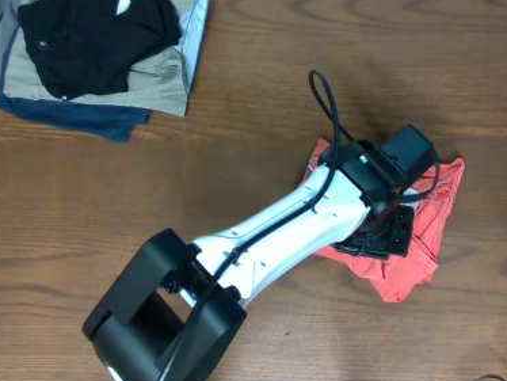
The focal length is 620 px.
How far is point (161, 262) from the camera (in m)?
0.45
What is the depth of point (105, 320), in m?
0.48
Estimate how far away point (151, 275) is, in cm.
45.0
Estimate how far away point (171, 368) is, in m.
0.45
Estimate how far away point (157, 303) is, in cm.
49.2
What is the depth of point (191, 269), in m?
0.47
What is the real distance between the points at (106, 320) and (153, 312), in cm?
3.5
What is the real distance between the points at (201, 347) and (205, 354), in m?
0.006
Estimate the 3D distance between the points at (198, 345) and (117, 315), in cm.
7.4
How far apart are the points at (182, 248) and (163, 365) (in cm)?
8.5
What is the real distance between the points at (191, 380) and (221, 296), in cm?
7.4
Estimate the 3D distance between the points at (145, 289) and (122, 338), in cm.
4.7
